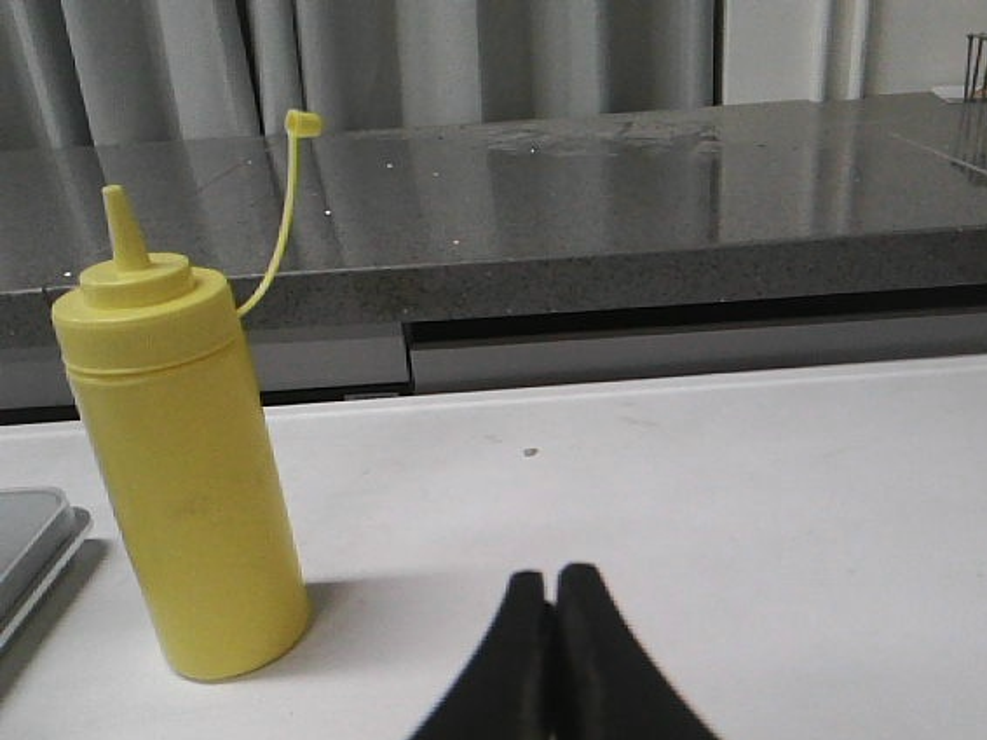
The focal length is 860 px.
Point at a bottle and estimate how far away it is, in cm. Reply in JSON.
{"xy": [161, 374], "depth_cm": 30.7}
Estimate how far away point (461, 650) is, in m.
0.377
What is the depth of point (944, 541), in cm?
42.2
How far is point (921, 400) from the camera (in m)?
0.555
